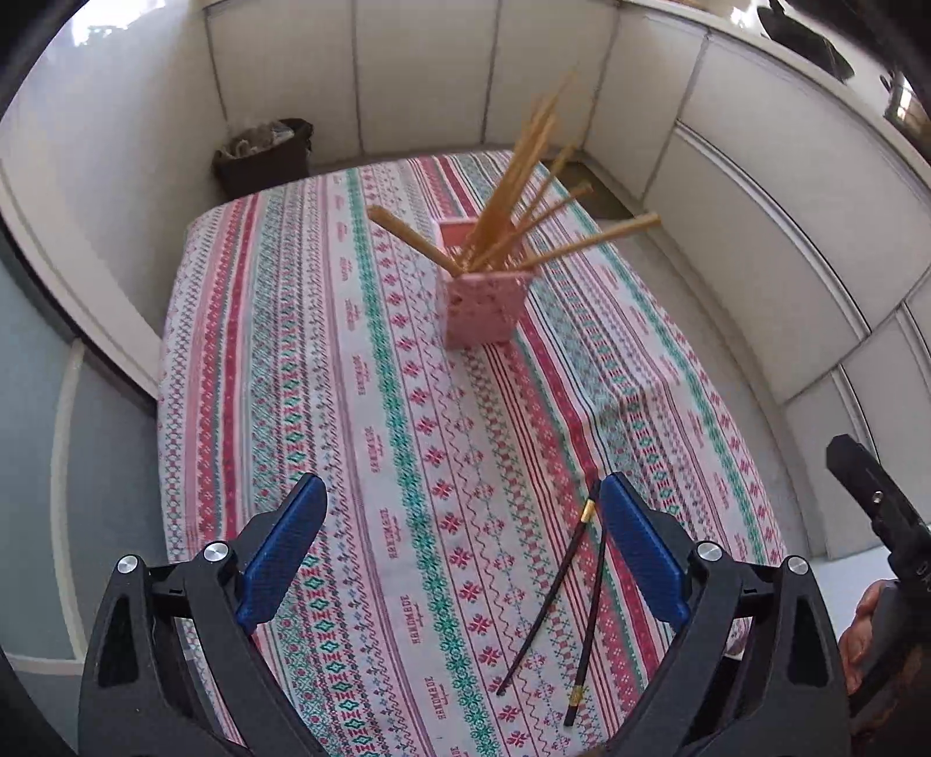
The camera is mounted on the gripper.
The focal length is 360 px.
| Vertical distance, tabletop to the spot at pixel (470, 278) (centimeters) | 9.4 |
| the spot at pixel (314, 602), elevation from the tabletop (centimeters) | 0.0 |
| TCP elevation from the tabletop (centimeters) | 15.1 |
